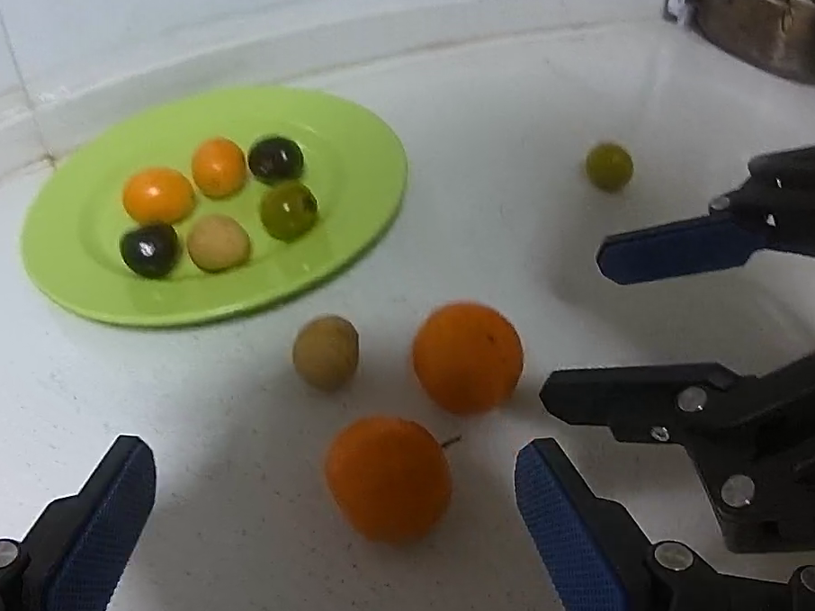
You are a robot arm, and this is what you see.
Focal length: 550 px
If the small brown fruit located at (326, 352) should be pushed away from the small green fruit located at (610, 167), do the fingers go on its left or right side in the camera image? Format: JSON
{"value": "right"}
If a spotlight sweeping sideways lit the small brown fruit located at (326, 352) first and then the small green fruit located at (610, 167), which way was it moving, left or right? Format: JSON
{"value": "right"}
